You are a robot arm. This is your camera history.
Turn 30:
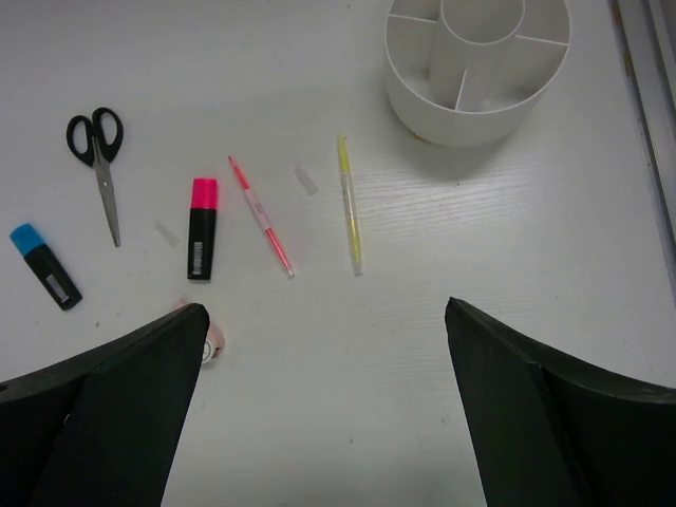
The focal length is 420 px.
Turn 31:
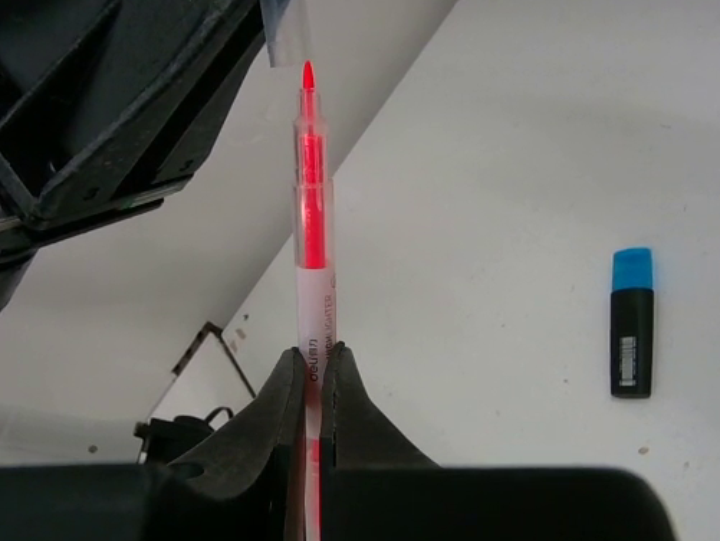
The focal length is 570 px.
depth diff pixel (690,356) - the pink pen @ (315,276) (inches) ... 9
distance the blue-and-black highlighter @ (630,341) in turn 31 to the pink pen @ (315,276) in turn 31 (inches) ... 12
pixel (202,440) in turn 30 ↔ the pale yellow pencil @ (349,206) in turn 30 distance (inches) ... 11
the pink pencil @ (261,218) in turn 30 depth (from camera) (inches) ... 17
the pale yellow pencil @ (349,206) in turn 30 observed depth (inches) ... 17
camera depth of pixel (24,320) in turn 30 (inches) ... 17
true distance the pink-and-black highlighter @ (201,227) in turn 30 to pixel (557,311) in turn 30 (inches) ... 14
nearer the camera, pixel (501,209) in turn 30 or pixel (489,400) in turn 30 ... pixel (489,400) in turn 30
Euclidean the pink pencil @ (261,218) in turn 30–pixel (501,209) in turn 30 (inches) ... 9
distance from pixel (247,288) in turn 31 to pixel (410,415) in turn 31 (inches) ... 16
